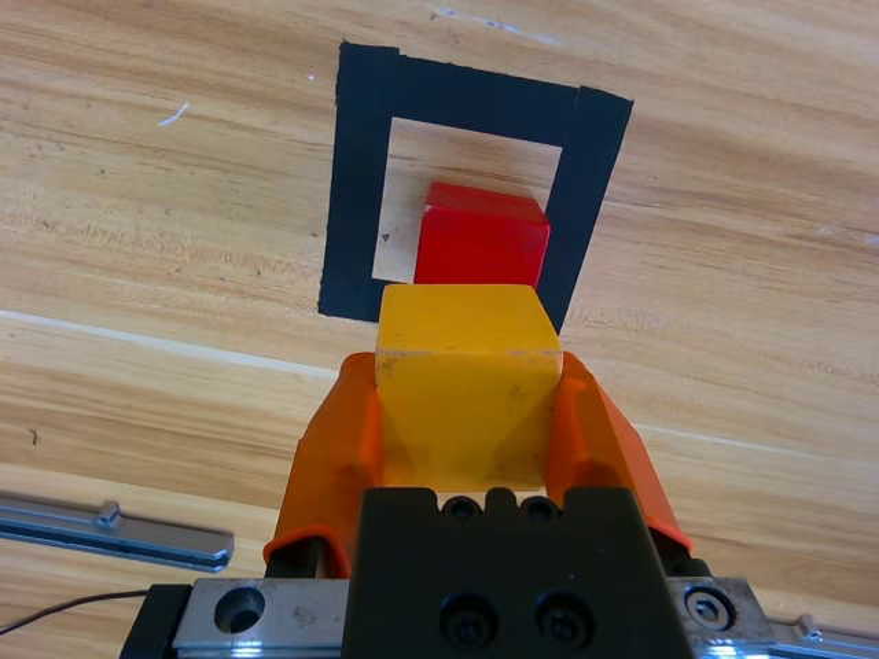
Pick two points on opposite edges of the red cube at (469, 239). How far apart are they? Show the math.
Physical span: about 4.0 cm
Opposite edges: (419, 231), (545, 252)
Apparent span = sqrt((545 - 419)^2 + (252 - 231)^2) = 128 px
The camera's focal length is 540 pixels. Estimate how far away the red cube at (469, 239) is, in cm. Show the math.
Distance from the camera = focal length * physical span / apparent span = 540 * 4.0 / 128 = 16.9 cm
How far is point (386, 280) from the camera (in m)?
0.221
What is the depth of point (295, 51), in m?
0.183
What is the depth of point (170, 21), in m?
0.181
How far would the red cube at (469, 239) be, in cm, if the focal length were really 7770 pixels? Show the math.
Distance from the camera = focal length * physical span / apparent span = 7770 * 4.0 / 128 = 242.8 cm
